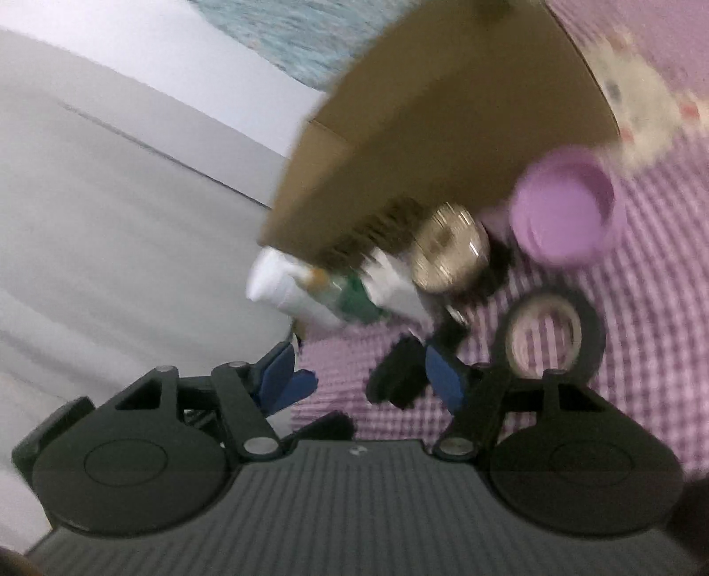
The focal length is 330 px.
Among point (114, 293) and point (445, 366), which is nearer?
point (445, 366)

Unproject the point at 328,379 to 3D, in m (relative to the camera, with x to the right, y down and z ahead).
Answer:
(-0.030, 0.101, 0.305)

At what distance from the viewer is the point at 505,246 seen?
0.20 m

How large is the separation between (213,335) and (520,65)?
1.18 metres

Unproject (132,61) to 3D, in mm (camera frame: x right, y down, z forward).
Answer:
(-816, -763, 795)

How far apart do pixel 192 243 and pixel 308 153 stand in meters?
0.90

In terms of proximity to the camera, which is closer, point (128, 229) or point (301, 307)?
point (301, 307)

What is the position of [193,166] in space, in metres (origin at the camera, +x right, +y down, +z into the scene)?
(-0.642, -0.416, 1.126)

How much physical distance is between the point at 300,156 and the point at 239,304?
0.91 metres

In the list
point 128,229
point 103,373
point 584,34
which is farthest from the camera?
point 128,229

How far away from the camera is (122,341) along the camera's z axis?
0.85 metres

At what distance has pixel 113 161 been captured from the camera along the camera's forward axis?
3.149 feet

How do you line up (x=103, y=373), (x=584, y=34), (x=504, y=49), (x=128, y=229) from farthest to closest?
(x=128, y=229)
(x=103, y=373)
(x=584, y=34)
(x=504, y=49)

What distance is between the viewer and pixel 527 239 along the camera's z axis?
17.2cm

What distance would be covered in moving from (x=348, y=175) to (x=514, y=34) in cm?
14.8

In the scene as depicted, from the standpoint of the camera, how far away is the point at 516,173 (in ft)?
0.69

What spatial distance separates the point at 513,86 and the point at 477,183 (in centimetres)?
8.3

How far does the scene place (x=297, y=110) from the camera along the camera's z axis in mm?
1272

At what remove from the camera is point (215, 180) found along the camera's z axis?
119.0 cm

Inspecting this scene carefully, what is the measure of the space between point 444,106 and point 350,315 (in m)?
0.18

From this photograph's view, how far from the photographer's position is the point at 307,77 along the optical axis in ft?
4.42

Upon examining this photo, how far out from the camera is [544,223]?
0.557ft

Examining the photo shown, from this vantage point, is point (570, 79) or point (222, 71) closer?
point (570, 79)
